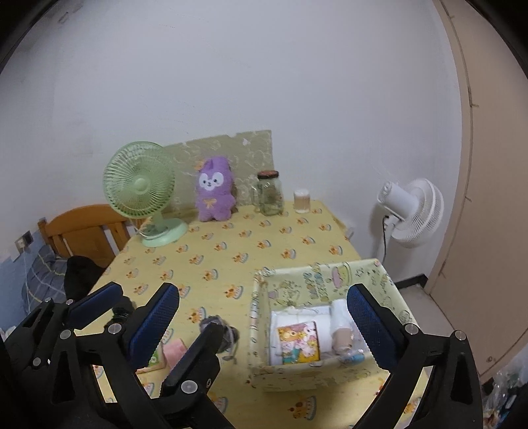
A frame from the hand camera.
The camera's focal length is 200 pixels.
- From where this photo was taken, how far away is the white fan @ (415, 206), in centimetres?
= 61.2
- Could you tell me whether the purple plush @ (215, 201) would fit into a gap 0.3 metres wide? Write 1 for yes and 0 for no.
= 1
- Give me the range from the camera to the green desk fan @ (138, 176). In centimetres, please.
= 44.9
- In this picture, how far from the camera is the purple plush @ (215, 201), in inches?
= 26.3
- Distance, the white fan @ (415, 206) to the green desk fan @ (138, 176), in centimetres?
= 92.0
